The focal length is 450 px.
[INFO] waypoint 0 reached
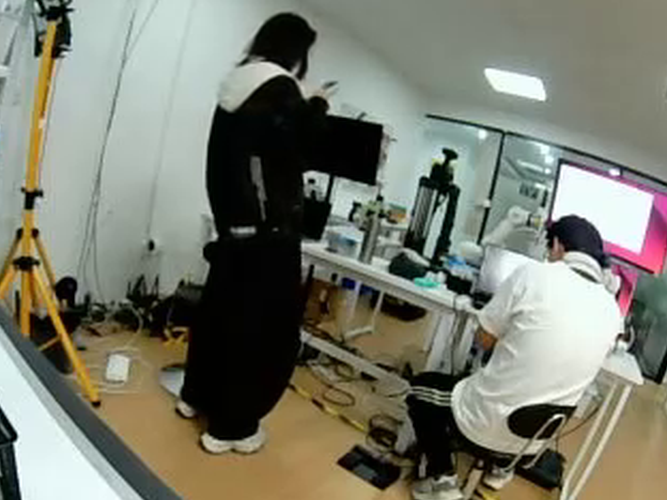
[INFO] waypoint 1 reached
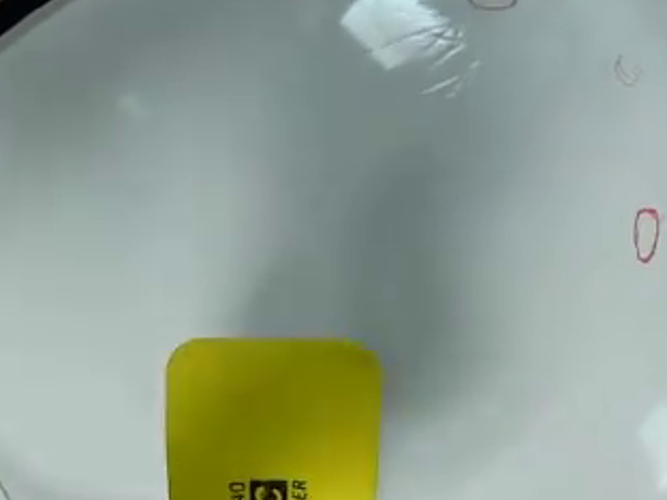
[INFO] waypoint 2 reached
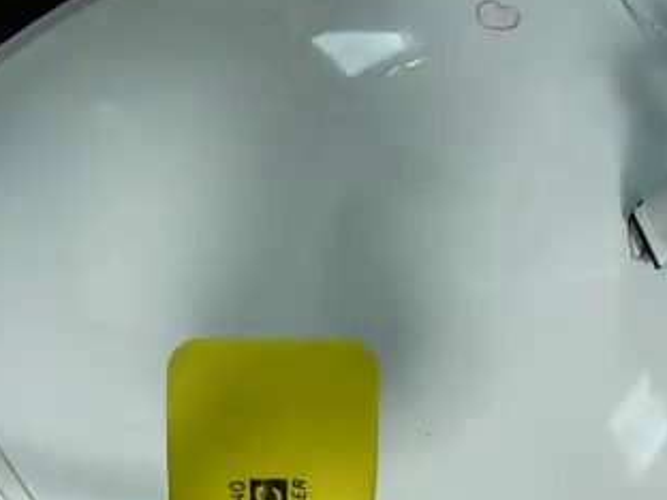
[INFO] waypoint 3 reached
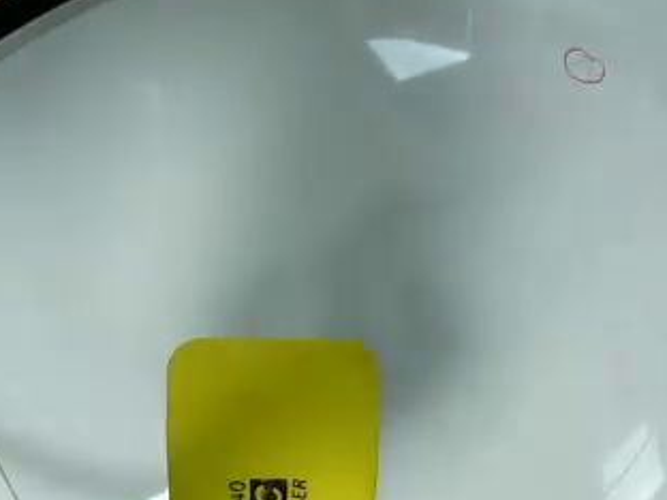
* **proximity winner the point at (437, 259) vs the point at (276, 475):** The point at (276, 475).
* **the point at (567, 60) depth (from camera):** 0.23 metres.
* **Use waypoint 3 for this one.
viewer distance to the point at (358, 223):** 0.18 metres.
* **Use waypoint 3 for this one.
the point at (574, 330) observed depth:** 0.19 metres.
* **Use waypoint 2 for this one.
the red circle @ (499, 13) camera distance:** 0.26 metres.
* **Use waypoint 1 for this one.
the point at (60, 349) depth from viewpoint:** 0.16 metres.
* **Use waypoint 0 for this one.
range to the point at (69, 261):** 2.38 metres.
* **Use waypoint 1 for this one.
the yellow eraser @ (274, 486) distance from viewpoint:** 0.08 metres.
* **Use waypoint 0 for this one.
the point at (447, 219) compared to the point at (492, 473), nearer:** The point at (492, 473).
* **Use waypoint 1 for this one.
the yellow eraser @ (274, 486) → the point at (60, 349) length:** 0.13 metres.
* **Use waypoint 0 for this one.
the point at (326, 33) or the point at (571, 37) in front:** The point at (571, 37).
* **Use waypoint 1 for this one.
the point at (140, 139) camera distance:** 0.19 metres.
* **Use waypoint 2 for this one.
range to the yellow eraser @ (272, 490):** 0.08 metres.
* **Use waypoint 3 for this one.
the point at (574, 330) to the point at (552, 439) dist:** 0.05 metres.
